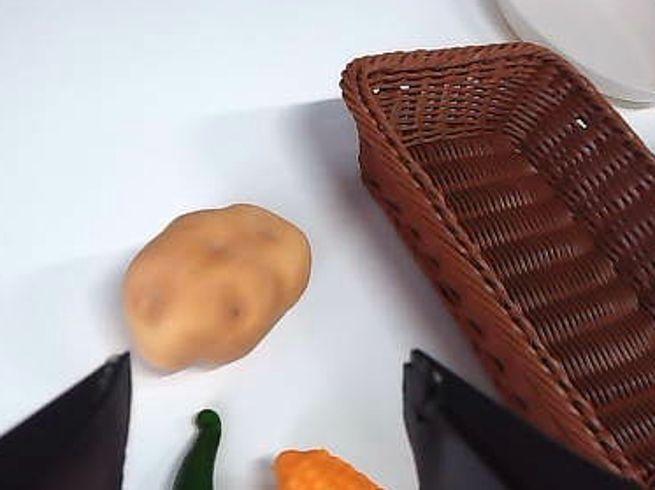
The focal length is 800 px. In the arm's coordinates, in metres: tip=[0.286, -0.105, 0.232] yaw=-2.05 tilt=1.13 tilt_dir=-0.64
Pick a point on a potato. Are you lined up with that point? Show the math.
Potato: at (218, 287)
Going straight down, the gripper lands: below the image
Error right in the image ≈ 0.025 m
Error up in the image ≈ 0.134 m
Image right, in the arm's axes = (cos(yaw), sin(yaw)) = (cos(-2.05), sin(-2.05)) = (-0.461, -0.887)
Image up, in the arm's axes = (-sin(yaw), cos(yaw)) = (0.887, -0.461)
Move = error right × image right + error up × image up = 0.025 × (-0.461, -0.887) + 0.134 × (0.887, -0.461) = (0.107, -0.084) m
Target = tip + move = (0.286, -0.105) + (0.107, -0.084) = (0.393, -0.189) m
Distance to move = √(0.107² + (-0.084)²) = 0.136 m
Lined up (within 0.02 m)? 0.136 ≥ 0.02, so no
